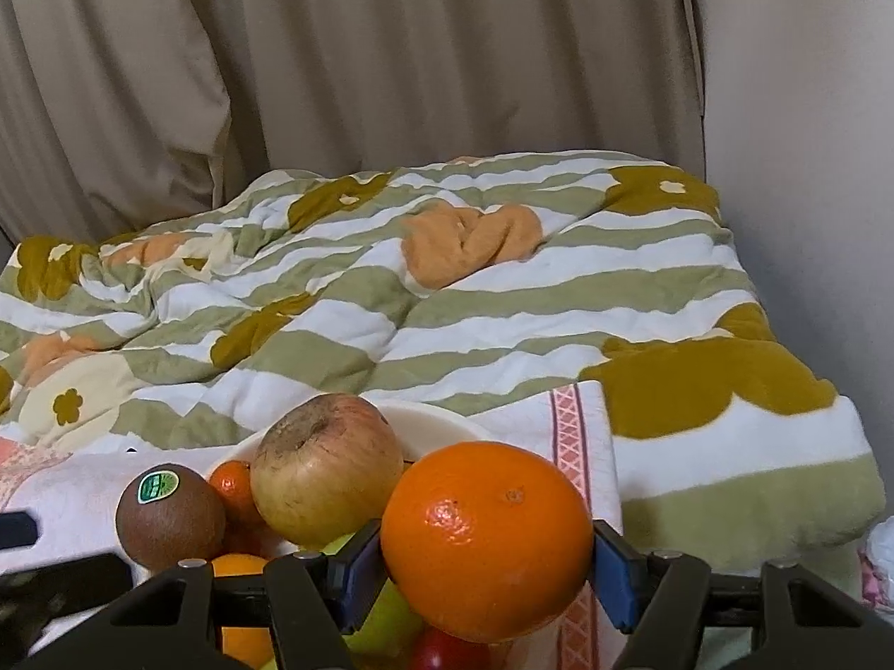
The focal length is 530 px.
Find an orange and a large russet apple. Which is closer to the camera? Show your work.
Orange: pixel (485, 529), depth ≈ 11.3 cm
Large russet apple: pixel (328, 465), depth ≈ 20.6 cm
Depths: 11.3 < 20.6
Closer to the camera: orange
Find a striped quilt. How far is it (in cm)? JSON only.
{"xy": [466, 284], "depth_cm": 74.7}
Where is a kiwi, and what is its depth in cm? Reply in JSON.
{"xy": [167, 517], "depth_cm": 19.3}
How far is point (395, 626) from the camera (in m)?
0.176
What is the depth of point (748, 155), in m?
0.828
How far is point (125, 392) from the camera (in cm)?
68.7
